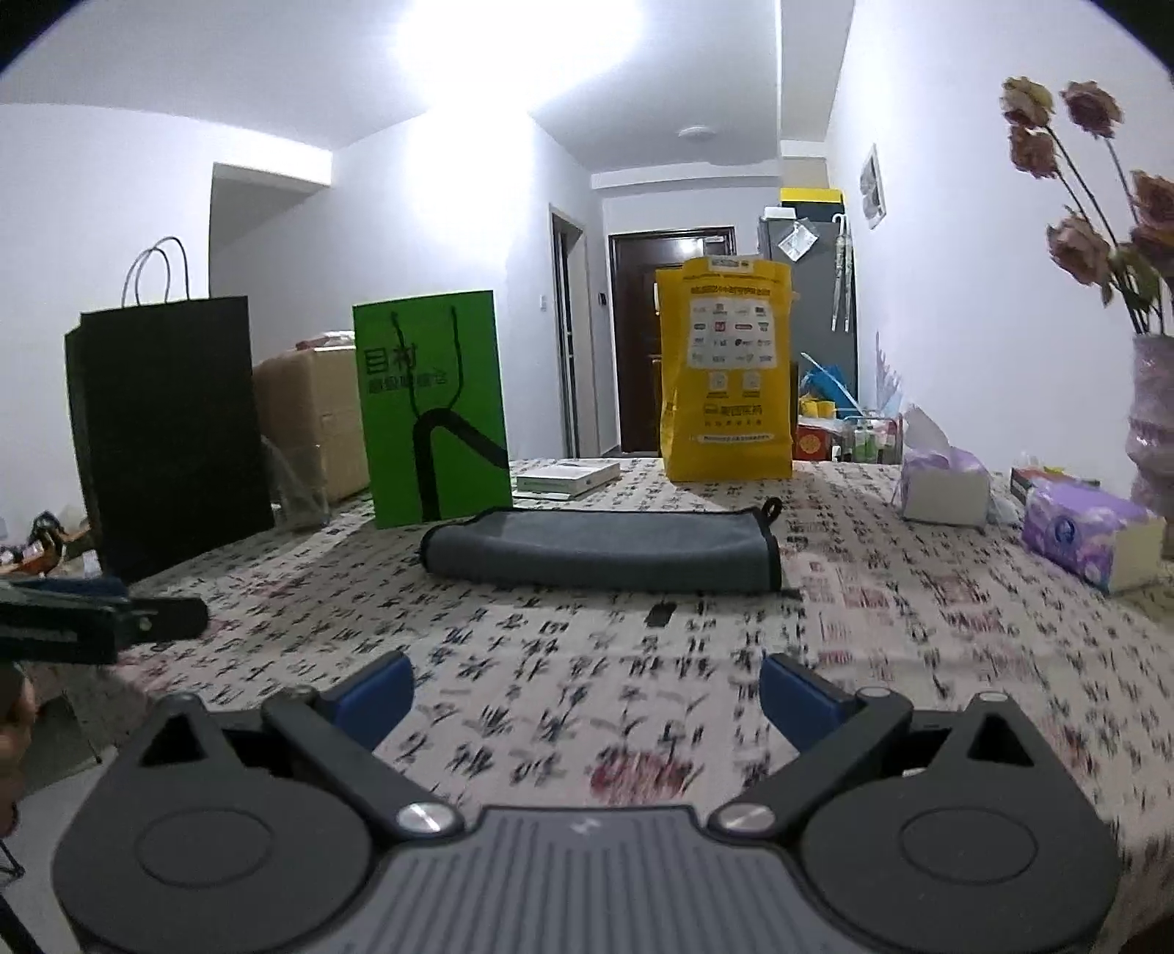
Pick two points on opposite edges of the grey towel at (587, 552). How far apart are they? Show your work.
Actual size: about 29.2 cm
Endpoints: (420, 559), (777, 545)
Size in pixels = sqrt((777 - 420)^2 + (559 - 545)^2) = 357 px
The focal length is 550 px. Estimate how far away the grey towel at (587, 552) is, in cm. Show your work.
Distance from the camera = focal length * actual size / size in pixels = 550 * 29.2 / 357 = 45.0 cm
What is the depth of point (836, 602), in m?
0.368
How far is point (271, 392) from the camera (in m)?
0.663
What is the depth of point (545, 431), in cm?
363.0
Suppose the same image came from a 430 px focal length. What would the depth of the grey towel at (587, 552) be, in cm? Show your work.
Distance from the camera = focal length * actual size / size in pixels = 430 * 29.2 / 357 = 35.2 cm
